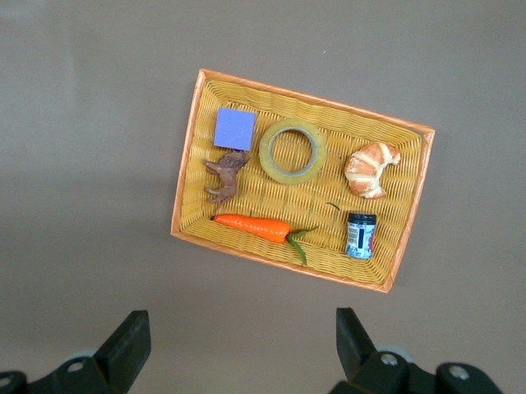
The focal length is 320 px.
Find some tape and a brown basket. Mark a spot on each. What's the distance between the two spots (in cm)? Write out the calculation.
Tape: pixel (307, 129), depth ~ 54.9 cm
Brown basket: pixel (348, 126), depth ~ 54.9 cm
Gap across the image ~ 7.0 cm
Depth gap = 54.9 - 54.9 = 0.0 cm
Straight-line distance = sqrt(gap across the image**2 + depth gap**2) = sqrt(7.0**2 + 0.0**2) = 7.0 cm
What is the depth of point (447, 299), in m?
0.604
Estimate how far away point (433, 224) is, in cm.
58.7
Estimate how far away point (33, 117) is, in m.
0.592
